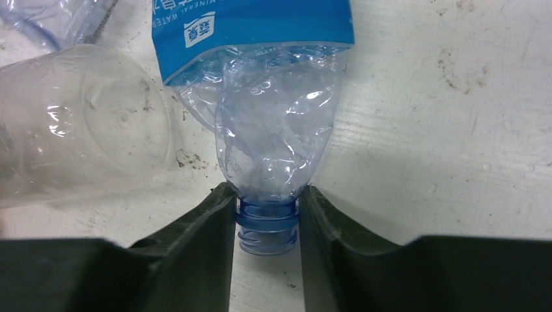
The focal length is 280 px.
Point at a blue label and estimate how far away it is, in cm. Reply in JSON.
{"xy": [196, 25], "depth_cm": 11.5}
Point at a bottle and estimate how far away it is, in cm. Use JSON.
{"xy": [282, 79], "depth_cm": 13.0}
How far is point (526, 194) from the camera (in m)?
0.130
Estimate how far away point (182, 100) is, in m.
0.135
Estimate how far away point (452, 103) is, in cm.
13.7
